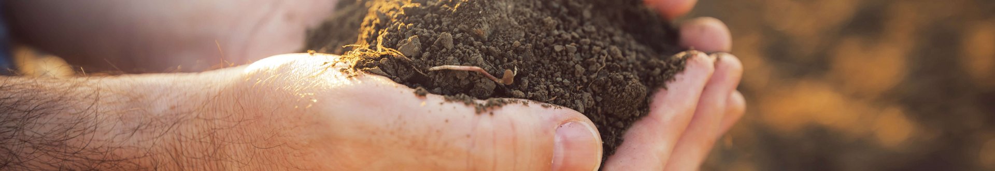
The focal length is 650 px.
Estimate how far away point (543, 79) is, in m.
0.240
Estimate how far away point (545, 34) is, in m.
0.256
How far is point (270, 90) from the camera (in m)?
0.225
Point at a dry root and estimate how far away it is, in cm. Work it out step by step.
Pixel: (475, 69)
Endpoints: (429, 68), (513, 77)
Size in the image = sqrt((513 - 429)^2 + (77 - 68)^2) = 84 px
True size ≈ 3.0 cm
Distance from the camera = focal length * true size / size in the image = 650 * 3.0 / 84 = 23.2 cm
